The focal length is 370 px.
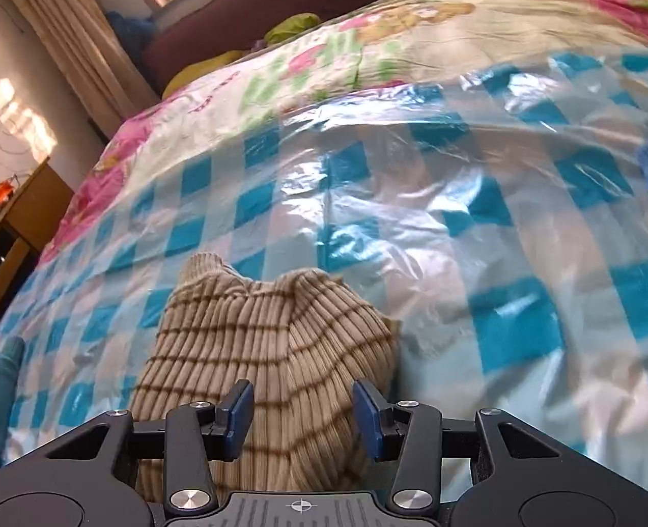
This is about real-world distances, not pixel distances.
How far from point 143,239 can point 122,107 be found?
2.02 meters

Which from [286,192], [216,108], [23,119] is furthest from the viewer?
[23,119]

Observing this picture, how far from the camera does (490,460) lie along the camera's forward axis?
0.203 ft

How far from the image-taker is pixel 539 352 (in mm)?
186

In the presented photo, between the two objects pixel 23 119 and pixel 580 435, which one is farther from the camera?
pixel 23 119

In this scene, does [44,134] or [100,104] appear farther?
[100,104]

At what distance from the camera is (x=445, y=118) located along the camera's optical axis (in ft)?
1.16

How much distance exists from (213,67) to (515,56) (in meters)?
1.71

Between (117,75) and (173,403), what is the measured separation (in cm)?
239.7

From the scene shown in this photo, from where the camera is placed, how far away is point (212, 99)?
0.87 metres

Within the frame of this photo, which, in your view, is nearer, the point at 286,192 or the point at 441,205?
the point at 441,205

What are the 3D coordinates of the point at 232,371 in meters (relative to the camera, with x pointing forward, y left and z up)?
(0.232, 0.058, -0.069)

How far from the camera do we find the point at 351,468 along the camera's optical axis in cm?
17.5

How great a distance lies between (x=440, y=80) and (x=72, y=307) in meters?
0.61

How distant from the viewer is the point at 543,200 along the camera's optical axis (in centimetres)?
26.1

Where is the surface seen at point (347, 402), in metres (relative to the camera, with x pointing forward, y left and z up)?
(0.184, -0.012, -0.070)

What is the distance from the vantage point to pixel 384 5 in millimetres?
881

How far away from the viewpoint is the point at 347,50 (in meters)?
0.67

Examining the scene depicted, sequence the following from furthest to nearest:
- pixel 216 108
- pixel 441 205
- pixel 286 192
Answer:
pixel 216 108 → pixel 286 192 → pixel 441 205

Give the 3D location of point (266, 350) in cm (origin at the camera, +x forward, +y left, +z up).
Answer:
(23.5, 3.6, -5.5)

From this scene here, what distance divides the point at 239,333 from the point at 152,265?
0.871 ft

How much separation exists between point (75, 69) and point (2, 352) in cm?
216.3

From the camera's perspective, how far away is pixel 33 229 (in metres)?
1.21
